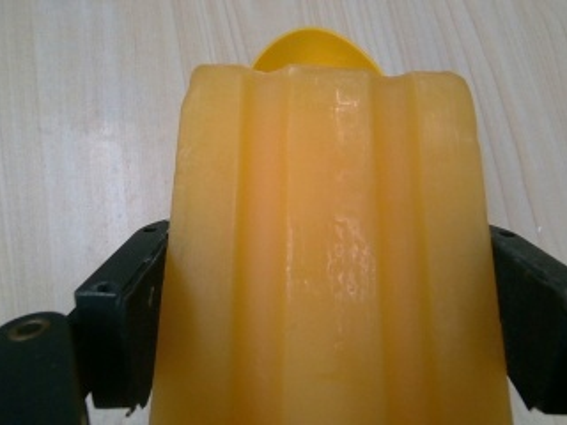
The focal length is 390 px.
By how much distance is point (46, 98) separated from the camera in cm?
21.7

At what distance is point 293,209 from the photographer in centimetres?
7.6

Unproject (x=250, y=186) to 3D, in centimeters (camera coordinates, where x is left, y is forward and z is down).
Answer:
(0.7, 7.9, -0.5)

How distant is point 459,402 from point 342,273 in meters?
0.03

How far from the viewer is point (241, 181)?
7.9 cm

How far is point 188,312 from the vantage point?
7.4cm

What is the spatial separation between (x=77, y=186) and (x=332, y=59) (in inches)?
5.88

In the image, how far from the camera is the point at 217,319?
7.3 centimetres

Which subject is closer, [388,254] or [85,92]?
[388,254]

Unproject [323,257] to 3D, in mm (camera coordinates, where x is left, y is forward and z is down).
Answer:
(-8, 74, 9)

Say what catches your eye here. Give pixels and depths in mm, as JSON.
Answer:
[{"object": "cup", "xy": [325, 255], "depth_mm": 75}]

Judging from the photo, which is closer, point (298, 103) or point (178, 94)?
point (298, 103)

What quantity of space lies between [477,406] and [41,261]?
207 mm

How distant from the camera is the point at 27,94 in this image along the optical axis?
0.22 meters

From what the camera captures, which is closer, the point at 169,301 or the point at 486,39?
the point at 169,301

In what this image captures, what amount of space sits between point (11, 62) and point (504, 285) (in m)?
0.27

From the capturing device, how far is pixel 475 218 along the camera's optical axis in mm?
78

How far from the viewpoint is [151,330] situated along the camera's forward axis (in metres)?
0.07
